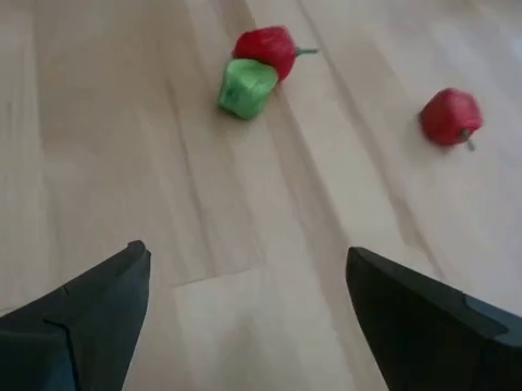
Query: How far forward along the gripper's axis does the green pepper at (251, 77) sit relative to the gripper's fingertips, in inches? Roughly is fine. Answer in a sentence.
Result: Along the tool axis, the green pepper at (251, 77) sits beyond the tool tip by 4 inches.
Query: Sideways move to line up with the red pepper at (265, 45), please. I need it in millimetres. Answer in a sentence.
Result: Centering the tool tip on the red pepper at (265, 45) calls for a sideways translation of 15 millimetres right.
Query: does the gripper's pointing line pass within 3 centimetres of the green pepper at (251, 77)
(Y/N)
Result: N
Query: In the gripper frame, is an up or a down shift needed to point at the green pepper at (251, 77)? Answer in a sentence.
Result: In the gripper's frame, pointing straight at the green pepper at (251, 77) requires the gripper to move up.
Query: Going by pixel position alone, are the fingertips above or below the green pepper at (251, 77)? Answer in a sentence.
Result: The fingertips appear below the green pepper at (251, 77) in the picture.
